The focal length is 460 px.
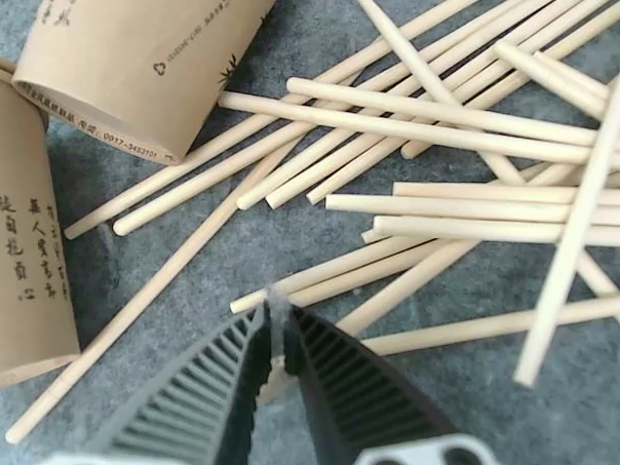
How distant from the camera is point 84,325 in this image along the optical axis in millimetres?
164

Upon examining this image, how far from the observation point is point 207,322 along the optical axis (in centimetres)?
15.9

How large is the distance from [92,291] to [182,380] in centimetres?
8.9

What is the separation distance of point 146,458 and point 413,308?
99 mm

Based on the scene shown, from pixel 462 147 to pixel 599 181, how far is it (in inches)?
1.61

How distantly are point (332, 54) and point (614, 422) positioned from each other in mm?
157

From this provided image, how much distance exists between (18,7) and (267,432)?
213 mm

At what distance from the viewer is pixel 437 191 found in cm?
14.7

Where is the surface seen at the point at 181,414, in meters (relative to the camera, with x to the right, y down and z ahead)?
(-0.024, 0.034, 0.086)

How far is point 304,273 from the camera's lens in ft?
0.515

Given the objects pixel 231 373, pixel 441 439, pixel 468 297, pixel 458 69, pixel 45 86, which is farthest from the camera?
pixel 458 69

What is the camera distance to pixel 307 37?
186 millimetres

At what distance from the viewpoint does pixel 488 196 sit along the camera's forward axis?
0.481 feet

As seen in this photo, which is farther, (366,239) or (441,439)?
(366,239)

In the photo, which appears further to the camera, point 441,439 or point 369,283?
point 369,283

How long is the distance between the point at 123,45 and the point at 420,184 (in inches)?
3.80

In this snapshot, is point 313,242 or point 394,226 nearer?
point 394,226

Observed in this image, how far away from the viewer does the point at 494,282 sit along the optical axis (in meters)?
0.152

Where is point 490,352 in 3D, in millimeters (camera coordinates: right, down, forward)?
(57, 38, 146)

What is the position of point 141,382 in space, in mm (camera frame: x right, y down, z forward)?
(-57, 51, 157)

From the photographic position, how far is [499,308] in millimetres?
149

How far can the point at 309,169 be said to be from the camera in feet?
0.539

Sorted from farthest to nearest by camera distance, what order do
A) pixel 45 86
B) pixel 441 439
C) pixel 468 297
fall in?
pixel 468 297 → pixel 45 86 → pixel 441 439
